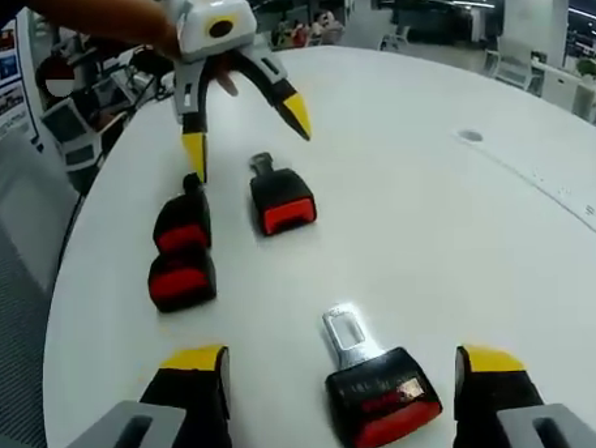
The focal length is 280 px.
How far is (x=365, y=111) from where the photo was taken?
0.46 metres

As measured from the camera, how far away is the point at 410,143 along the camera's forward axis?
34.4 cm

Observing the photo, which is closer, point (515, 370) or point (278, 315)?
point (515, 370)

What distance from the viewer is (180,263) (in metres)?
0.19

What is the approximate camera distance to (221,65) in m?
0.26

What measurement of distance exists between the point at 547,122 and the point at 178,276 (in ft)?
2.46

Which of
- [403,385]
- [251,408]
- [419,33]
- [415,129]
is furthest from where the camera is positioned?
[419,33]

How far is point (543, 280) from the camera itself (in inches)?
5.89

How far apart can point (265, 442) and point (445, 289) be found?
0.498ft

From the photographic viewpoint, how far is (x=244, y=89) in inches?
29.92

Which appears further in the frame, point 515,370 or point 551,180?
point 551,180

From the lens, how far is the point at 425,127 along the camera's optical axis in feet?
1.26

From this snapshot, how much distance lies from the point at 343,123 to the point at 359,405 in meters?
0.41

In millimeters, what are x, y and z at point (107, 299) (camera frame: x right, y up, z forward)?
(-180, -67, 205)

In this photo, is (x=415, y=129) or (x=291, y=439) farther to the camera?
(x=415, y=129)

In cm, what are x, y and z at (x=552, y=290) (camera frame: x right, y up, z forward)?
(19.4, -5.1, 14.0)

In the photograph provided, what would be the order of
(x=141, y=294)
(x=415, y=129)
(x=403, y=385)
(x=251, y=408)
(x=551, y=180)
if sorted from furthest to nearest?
(x=415, y=129) > (x=551, y=180) > (x=141, y=294) > (x=251, y=408) > (x=403, y=385)

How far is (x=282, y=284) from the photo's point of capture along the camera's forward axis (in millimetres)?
196

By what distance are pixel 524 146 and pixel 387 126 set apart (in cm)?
23.5

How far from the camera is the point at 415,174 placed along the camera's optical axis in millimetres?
283

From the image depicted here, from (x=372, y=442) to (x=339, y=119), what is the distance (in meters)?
0.45

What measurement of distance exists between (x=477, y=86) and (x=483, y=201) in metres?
0.64

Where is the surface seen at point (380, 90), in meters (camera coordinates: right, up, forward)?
(0.181, 0.309, 0.563)
